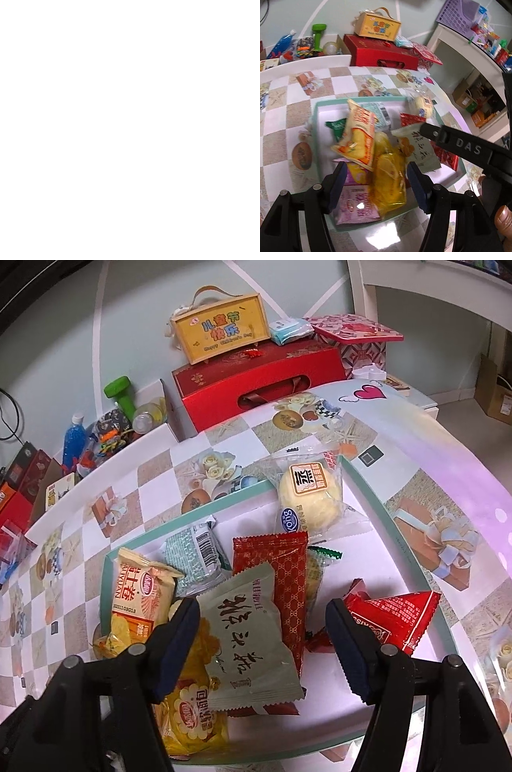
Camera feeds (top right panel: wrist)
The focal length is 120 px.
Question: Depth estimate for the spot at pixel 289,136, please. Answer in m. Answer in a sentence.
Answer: Relative to the camera, the spot at pixel 289,136 sits at a depth of 0.176 metres.

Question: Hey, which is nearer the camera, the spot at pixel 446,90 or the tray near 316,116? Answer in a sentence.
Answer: Looking at the spot at pixel 446,90 and the tray near 316,116, the camera sits closer to the tray near 316,116.

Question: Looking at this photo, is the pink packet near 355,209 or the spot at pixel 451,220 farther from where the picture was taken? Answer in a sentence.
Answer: Of the pink packet near 355,209 and the spot at pixel 451,220, the one farther from the camera is the spot at pixel 451,220.

